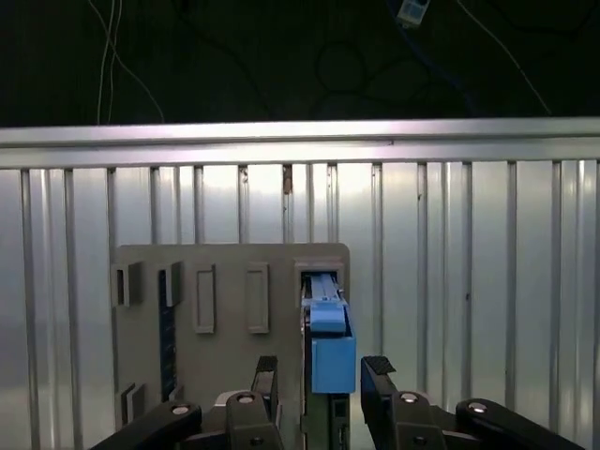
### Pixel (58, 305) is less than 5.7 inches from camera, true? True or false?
False

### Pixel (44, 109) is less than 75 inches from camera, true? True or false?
True

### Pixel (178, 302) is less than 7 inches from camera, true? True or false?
False

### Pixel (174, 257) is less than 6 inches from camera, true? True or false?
False

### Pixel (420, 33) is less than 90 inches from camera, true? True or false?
True

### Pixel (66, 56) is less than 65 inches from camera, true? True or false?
True

